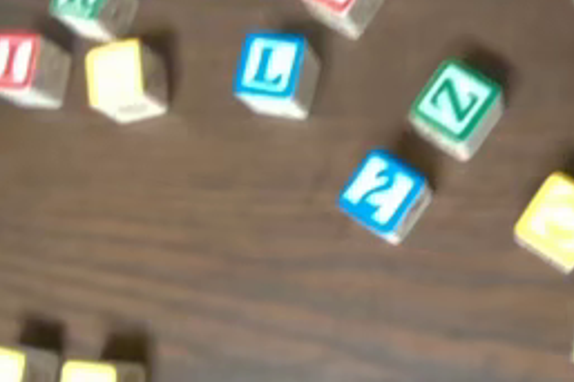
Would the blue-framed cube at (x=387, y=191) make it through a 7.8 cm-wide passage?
yes
